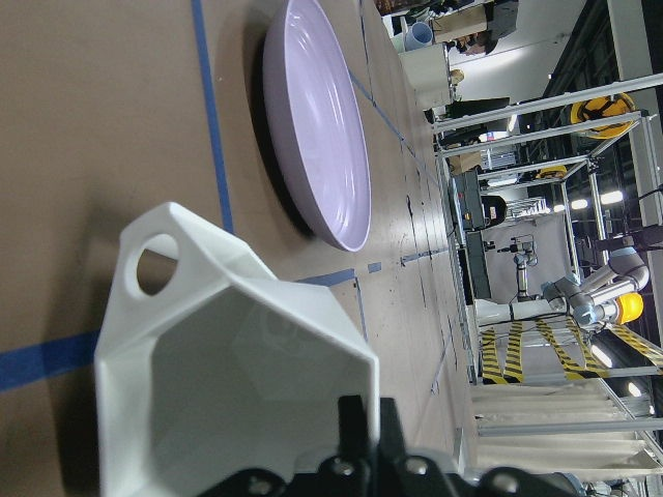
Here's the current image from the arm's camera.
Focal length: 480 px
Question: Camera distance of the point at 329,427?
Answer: Around 0.172 metres

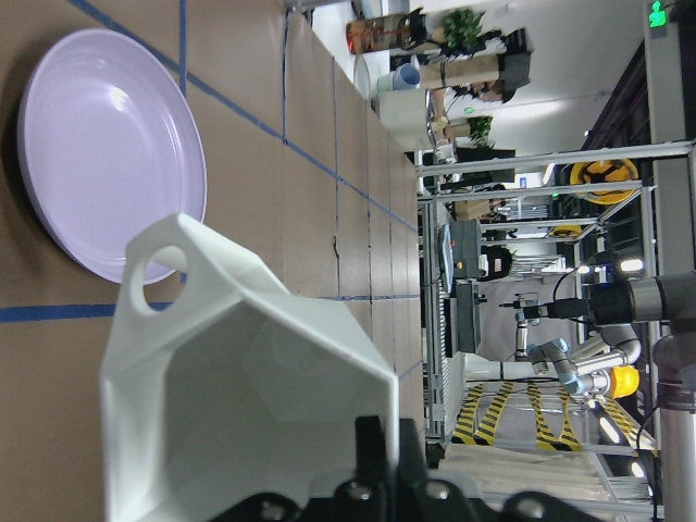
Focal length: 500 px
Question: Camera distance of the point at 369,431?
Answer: Around 0.145 metres

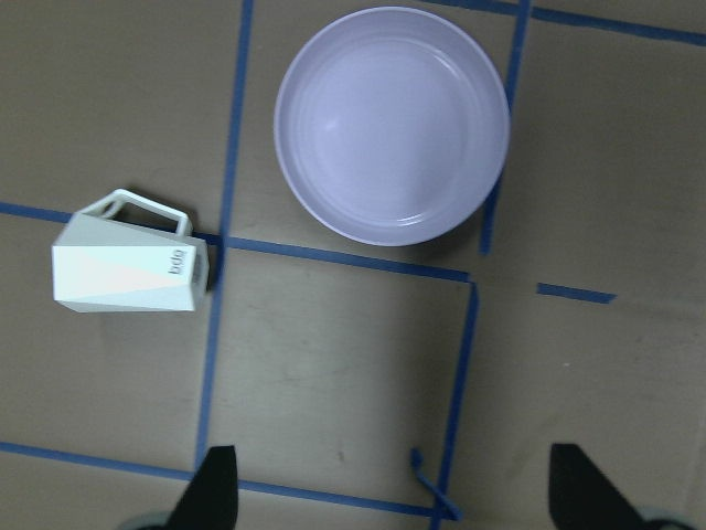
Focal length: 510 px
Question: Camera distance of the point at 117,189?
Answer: Around 0.475 metres

